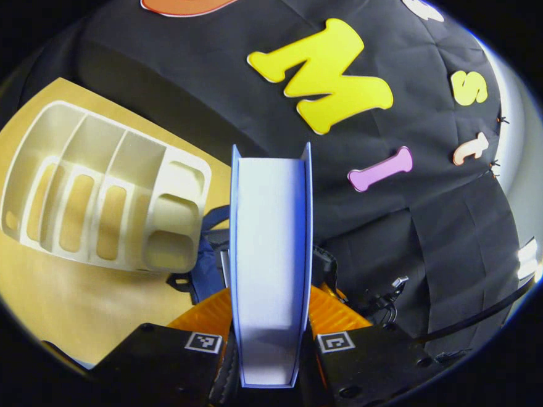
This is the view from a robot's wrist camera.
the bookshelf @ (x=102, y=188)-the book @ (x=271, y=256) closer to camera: the book
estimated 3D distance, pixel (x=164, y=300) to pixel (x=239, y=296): 35.8 centimetres
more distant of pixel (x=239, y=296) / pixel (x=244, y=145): pixel (x=244, y=145)
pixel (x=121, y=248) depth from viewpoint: 30.0 centimetres
